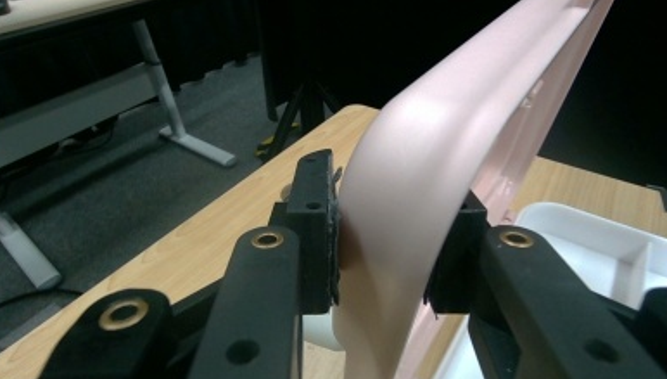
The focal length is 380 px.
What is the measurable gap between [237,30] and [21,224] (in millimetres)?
1656

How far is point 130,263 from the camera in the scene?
1.400ft

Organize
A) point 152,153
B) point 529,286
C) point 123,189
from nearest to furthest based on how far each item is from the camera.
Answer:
point 529,286 → point 123,189 → point 152,153

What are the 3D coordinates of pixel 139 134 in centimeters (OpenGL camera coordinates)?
(-100.9, 28.7, -197.3)

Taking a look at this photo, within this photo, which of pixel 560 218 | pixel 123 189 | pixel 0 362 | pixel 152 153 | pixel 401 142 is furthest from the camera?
pixel 152 153

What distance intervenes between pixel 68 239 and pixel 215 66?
144.8 cm

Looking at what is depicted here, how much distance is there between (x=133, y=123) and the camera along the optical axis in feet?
6.76

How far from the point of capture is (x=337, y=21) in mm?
1223

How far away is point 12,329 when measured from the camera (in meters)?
1.14

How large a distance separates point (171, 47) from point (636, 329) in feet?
8.09

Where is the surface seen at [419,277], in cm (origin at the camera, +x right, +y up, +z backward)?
(1.8, -1.9, -8.0)

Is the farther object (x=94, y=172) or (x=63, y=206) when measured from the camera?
(x=94, y=172)

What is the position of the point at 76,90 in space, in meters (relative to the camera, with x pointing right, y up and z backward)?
(-1.015, 0.390, -1.507)

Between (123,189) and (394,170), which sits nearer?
(394,170)

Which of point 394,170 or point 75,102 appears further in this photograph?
point 75,102

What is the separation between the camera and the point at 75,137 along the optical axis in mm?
1907

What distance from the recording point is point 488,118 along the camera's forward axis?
0.261ft

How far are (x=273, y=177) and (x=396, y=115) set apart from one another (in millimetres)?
458

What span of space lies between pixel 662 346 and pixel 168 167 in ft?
6.11

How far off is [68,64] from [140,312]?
200.2 centimetres

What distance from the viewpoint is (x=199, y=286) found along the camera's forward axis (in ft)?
1.30

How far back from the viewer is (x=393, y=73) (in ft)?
3.90

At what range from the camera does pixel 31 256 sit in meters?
1.31
